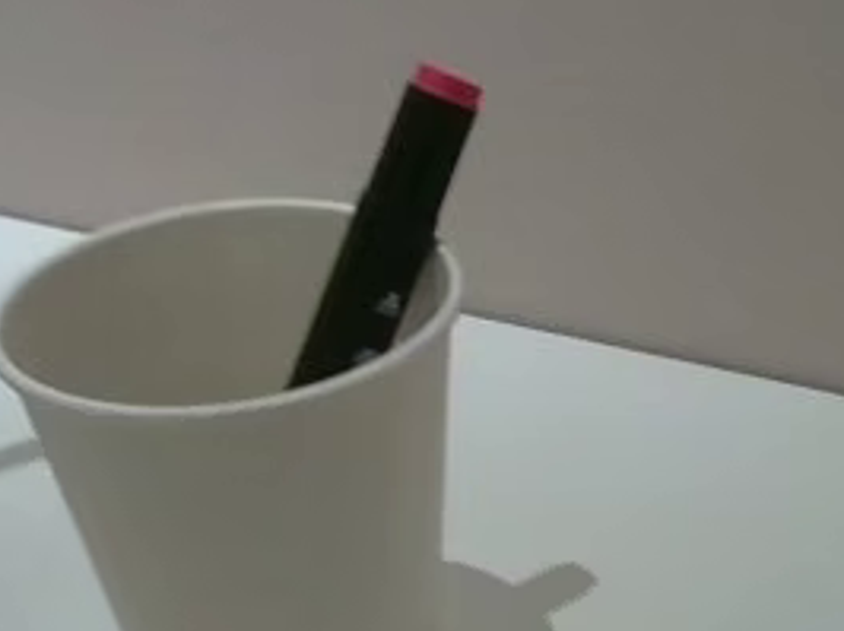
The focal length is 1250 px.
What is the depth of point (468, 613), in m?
0.354
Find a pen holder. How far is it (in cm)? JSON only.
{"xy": [255, 486], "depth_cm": 23.6}
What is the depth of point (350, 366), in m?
0.266
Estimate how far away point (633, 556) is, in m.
0.372
